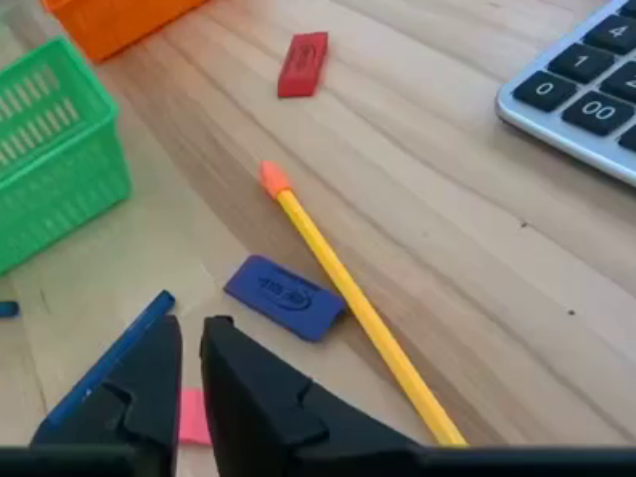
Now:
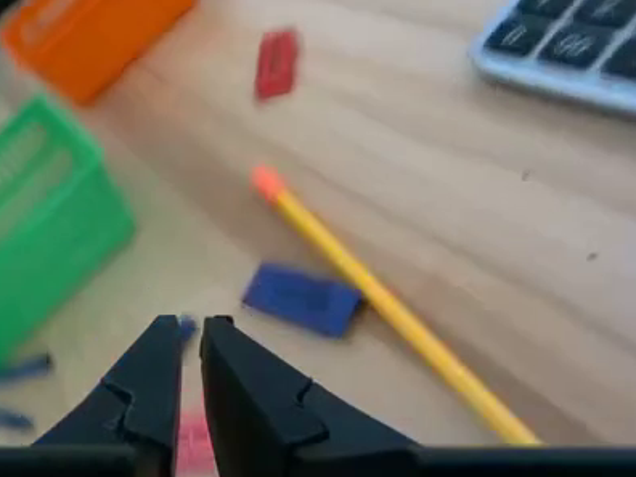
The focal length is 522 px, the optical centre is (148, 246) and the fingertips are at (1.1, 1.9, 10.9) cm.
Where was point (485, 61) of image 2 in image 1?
[509, 110]
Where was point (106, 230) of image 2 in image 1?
[102, 189]
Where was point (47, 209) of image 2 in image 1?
[46, 156]
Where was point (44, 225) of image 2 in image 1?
[42, 169]
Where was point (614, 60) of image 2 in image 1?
[631, 134]
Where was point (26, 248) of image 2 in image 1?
[19, 187]
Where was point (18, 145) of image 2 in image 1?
[23, 86]
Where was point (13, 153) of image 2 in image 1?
[17, 93]
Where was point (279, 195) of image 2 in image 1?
[282, 195]
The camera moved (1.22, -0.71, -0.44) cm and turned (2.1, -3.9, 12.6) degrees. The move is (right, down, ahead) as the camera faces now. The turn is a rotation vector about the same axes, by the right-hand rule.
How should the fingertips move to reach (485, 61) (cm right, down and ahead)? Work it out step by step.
Match in image 1: (509, 110)
Lens distortion: small
With the camera's turn undone = (509, 110) rotated by (-2.1, 3.9, -12.6) degrees = (521, 42)
Shift in x = 521 - 485 = 36 px
Pixels from centre = 521 - 148 = 373 px
Depth = (focal length * move right - pixels from centre * move ahead) / shift = (522 * 1.22 - 373 * (-0.44)) / 36 = (636.84 - (-164.12)) / 36 = 800.96 / 36 = 22.2 cm
Right of the camera ≈ 14.6 cm
Down from the camera ≈ -8.0 cm
From the fingertips = (right, down, depth) - fingertips = (14.6, -8.0, 22.2) - (1.1, 1.9, 10.9) = (13.5, -9.9, 11.3) cm
Would the fingertips close on that exact spot? no
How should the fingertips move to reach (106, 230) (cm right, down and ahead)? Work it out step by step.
Match in image 1: (102, 189)
Lens distortion: small
With the camera's turn undone = (102, 189) rotated by (-2.1, 3.9, -12.6) degrees = (128, 216)
Shift in x = 128 - 106 = 22 px
Pixels from centre = 128 - 148 = -20 px
Depth = (focal length * move right - pixels from centre * move ahead) / shift = (522 * 1.22 - (-20) * (-0.44)) / 22 = (636.84 - 8.8) / 22 = 628.04 / 22 = 28.5 cm
Right of the camera = (x - centre x) * depth / focal length = (106 - 148) * 28.5 / 522 = -2.3 cm
Down from the camera = (y - centre y) * depth / focal length = (230 - 246) * 28.5 / 522 = -0.9 cm
From the fingertips = (right, down, depth) - fingertips = (-2.3, -0.9, 28.5) - (1.1, 1.9, 10.9) = (-3.4, -2.8, 17.6) cm
Would the fingertips close on that exact spot? no
